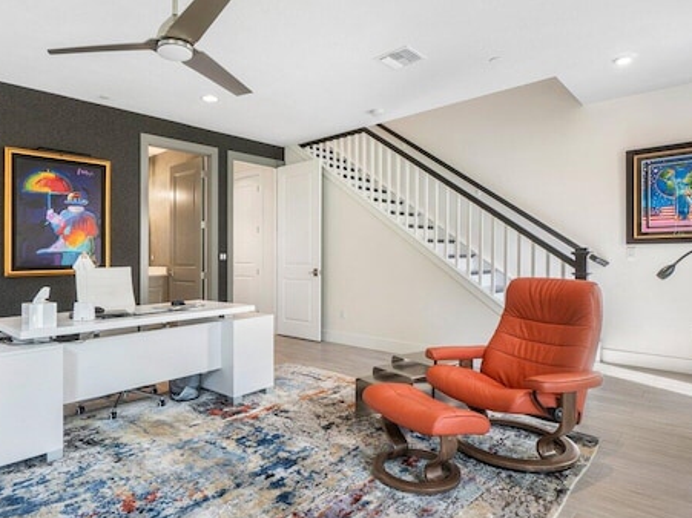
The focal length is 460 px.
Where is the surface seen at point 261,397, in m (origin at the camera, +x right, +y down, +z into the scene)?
(-0.68, 1.11, 3.56)

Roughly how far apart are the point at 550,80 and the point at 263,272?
4307 mm

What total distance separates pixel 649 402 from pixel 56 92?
5.72 m

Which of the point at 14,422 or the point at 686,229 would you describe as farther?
the point at 686,229

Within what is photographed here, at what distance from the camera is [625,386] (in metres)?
4.18

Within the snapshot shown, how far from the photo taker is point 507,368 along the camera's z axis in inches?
117

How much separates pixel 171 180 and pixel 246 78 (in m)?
2.97

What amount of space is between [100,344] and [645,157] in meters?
5.02

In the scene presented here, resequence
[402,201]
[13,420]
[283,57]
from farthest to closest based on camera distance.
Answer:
[402,201] → [283,57] → [13,420]

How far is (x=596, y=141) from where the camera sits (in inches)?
196

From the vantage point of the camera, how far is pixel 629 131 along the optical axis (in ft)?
15.8

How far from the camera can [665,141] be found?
183 inches

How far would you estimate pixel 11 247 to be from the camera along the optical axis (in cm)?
374

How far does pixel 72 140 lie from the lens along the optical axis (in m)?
4.22

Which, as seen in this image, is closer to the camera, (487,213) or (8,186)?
(8,186)

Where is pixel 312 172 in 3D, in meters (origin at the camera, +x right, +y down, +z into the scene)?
(-0.48, -1.15, 6.08)

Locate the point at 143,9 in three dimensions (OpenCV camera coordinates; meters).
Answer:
(-1.26, -1.55, 2.73)

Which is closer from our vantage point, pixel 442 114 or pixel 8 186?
pixel 8 186

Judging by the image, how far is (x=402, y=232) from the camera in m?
5.44

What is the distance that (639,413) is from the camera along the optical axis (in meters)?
3.54

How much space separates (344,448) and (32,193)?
3.52 meters

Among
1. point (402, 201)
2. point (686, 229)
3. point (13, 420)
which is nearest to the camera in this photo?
point (13, 420)

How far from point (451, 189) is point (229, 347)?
3.06m
